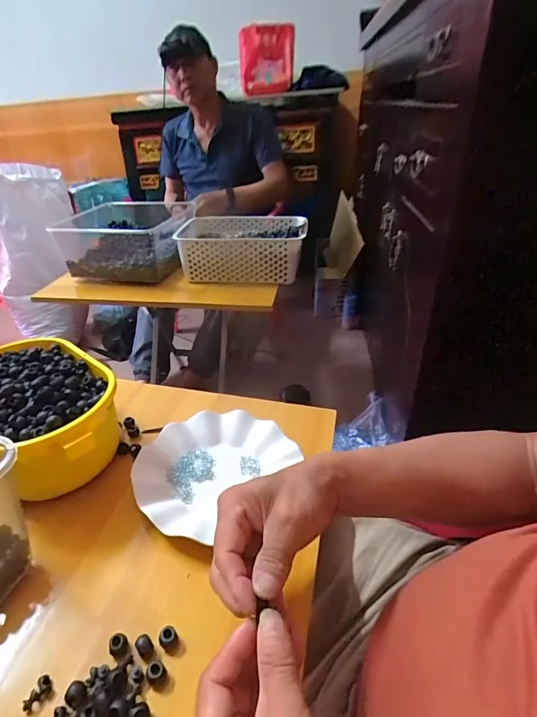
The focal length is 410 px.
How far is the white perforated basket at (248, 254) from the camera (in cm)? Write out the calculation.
Edge pixels: (173, 237), (305, 237)
Physical span ≈ 33.0 cm
Span in pixels = 305 - 173 = 132 px
Distance = focal length * physical span / span in pixels = 410 * 33.0 / 132 = 102.5 cm
